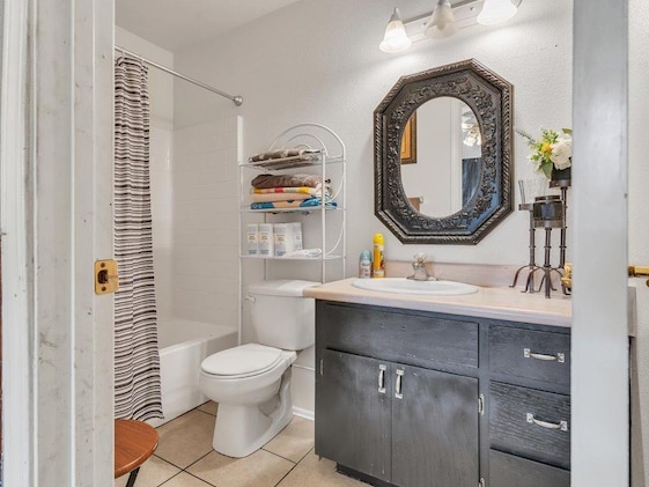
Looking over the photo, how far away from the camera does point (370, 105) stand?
6.63ft

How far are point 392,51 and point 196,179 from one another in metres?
1.69

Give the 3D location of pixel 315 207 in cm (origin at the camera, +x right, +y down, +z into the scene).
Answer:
(-5, -20, 198)

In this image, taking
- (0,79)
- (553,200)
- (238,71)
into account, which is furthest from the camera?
(238,71)

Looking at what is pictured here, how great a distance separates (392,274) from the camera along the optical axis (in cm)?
194

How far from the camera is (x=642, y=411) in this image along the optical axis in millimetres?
1322

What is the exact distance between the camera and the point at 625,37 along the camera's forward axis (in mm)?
475

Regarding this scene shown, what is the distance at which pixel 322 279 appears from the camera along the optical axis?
2162 millimetres

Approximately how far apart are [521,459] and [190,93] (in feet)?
9.85

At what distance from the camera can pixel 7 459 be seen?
0.49 metres

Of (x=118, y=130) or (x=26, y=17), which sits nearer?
(x=26, y=17)

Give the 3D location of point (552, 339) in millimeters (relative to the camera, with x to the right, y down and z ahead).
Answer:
(731, 309, 1167)

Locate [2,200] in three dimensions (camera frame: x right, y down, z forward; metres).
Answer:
(-0.43, -0.06, 0.46)

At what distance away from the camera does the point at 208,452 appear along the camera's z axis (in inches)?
70.5

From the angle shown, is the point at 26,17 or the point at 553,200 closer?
the point at 26,17

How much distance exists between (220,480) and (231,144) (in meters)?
2.03

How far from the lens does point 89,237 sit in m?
0.54

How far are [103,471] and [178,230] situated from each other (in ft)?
8.17

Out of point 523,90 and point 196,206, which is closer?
point 523,90

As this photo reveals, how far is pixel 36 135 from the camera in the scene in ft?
1.58

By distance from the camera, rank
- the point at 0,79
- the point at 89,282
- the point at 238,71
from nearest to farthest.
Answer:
the point at 0,79 → the point at 89,282 → the point at 238,71

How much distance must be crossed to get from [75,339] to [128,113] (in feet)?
5.70

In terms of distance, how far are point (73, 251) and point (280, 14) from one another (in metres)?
2.36
